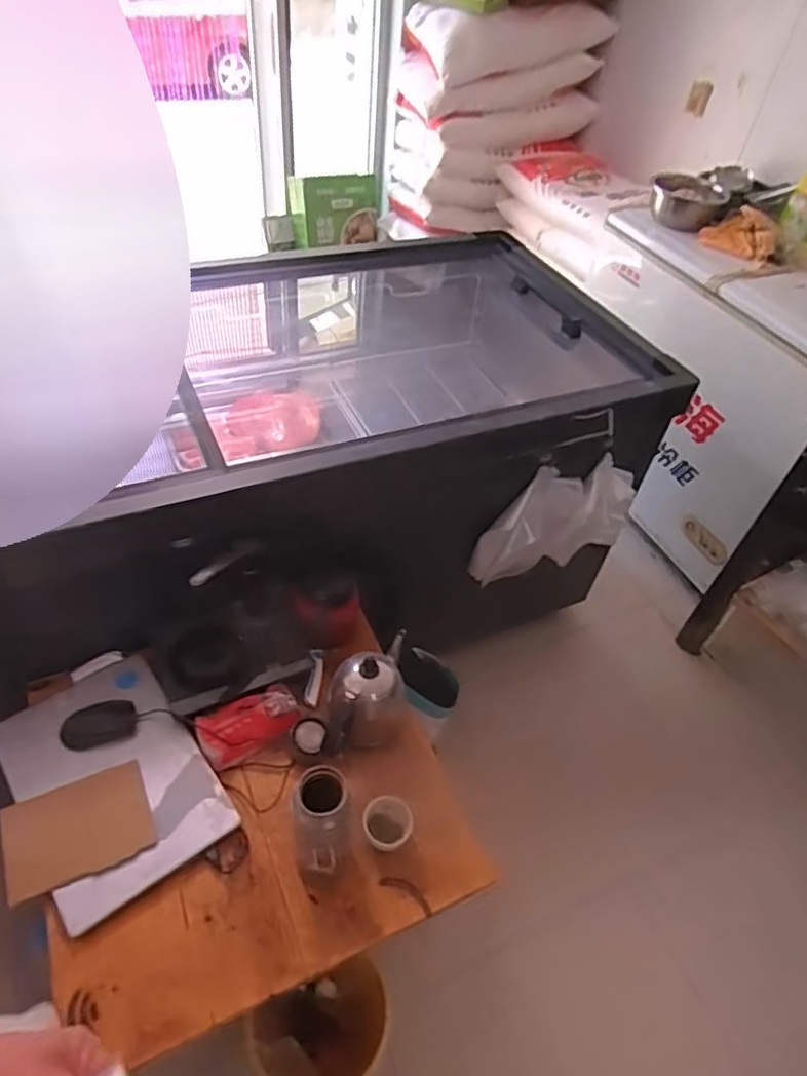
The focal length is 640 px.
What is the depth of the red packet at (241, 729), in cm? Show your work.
Edges: (200, 748), (300, 706)
Real size ≈ 17.2 cm
Size in pixels = √((300 - 200)² + (748 - 706)²) = 108 px
Distance from the camera = focal length · real size / size in pixels = 640 · 17.2 / 108 = 101.9 cm
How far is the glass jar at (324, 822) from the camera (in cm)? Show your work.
Edges: (319, 765), (322, 878)
Real size ≈ 15.2 cm
Size in pixels = √((322 - 319)² + (878 - 765)²) = 113 px
Distance from the camera = focal length · real size / size in pixels = 640 · 15.2 / 113 = 86.1 cm
